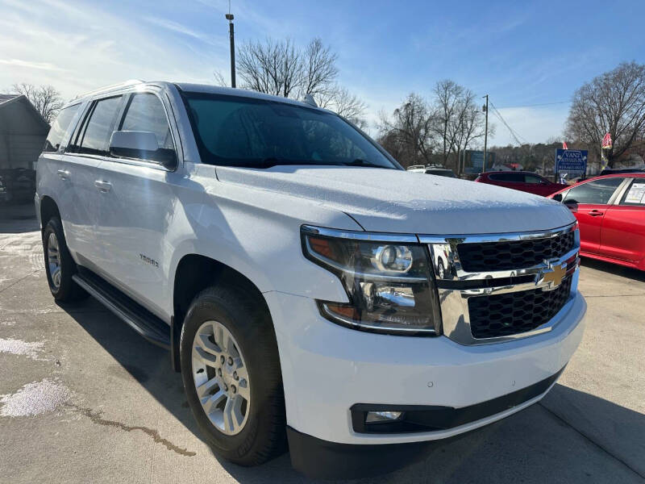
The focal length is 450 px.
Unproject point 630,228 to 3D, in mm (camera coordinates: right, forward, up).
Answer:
(4305, 6266, 186)

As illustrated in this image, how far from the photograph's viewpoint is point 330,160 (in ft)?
9.73

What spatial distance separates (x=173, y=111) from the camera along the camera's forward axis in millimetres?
2689

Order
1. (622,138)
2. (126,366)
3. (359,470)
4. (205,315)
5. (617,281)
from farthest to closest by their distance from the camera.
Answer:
1. (622,138)
2. (617,281)
3. (126,366)
4. (205,315)
5. (359,470)

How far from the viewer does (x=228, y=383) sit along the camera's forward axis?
6.95 ft

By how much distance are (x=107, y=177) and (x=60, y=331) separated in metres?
1.67

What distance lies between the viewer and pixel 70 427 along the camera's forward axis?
8.31ft

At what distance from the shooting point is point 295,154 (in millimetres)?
2857

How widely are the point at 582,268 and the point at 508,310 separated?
6.44 metres

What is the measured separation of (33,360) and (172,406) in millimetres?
1357

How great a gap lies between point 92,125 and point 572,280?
3767mm

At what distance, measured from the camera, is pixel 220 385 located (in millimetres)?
2197

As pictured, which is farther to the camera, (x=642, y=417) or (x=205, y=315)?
(x=642, y=417)

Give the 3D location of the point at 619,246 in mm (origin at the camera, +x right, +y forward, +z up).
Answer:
(4290, 6480, -64)

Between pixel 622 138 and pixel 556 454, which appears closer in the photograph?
pixel 556 454

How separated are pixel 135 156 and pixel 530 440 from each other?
288cm

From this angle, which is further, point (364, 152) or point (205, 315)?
point (364, 152)

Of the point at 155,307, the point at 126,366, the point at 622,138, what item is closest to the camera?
the point at 155,307

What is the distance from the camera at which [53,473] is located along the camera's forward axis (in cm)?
214

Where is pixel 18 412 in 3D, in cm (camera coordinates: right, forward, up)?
(-180, 266, -101)

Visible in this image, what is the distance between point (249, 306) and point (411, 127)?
6194 cm

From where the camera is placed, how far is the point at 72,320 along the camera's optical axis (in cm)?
420

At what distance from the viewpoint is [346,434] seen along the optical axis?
164 cm
